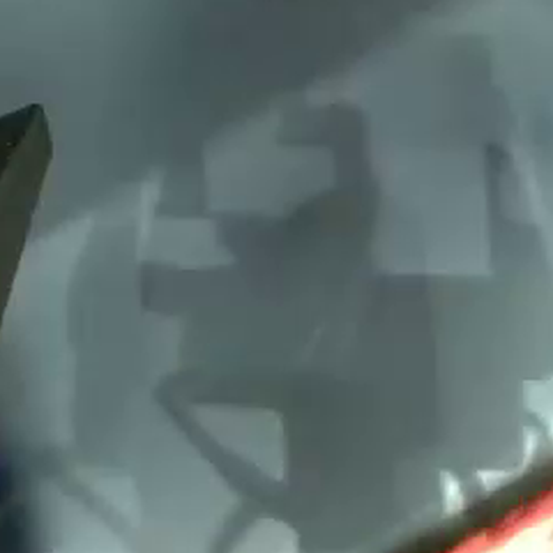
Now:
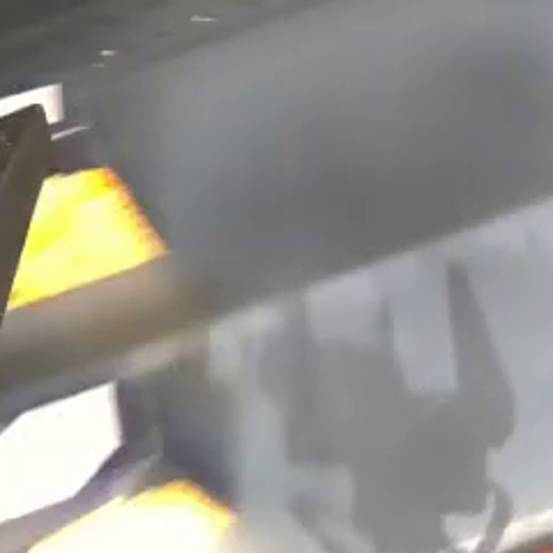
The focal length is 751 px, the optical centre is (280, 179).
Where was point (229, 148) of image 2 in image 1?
out of view
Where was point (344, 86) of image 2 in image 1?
out of view
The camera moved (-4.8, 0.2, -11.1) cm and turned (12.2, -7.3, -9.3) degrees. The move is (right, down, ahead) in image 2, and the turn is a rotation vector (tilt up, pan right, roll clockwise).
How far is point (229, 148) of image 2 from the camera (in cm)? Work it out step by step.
Match in image 1: out of view, so can't triangulate
Depth ≈ 38.4 cm
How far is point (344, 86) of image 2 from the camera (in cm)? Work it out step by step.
Match in image 1: out of view, so can't triangulate
Depth ≈ 39.0 cm
